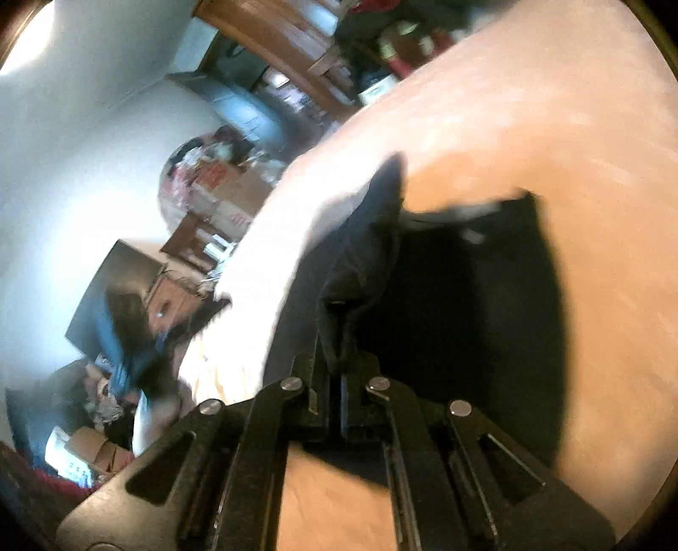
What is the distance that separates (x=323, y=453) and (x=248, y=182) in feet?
7.056

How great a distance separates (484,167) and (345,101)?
74.86 inches

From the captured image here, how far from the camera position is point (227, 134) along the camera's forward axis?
216.2 cm

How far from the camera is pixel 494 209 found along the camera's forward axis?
24.6 centimetres

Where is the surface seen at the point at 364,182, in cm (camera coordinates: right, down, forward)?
(5.6, -19.3, 55.8)

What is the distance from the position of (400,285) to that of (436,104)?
0.511 metres

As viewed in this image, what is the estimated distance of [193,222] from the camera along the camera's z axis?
1919mm

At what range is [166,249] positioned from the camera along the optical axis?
1747 millimetres

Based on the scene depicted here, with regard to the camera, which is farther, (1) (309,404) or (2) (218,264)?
(2) (218,264)

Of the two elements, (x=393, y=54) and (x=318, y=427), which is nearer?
(x=318, y=427)

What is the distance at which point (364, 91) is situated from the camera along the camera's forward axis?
4.485 ft

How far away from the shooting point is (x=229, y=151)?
2094 mm

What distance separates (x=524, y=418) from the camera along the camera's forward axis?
123 mm

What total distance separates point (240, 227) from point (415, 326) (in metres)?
1.977

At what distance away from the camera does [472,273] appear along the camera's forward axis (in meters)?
0.227

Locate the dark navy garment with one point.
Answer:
(458,322)

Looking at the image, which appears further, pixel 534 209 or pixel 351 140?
pixel 351 140

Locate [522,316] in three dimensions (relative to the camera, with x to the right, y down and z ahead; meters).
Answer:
(0.145, 0.037, 0.168)
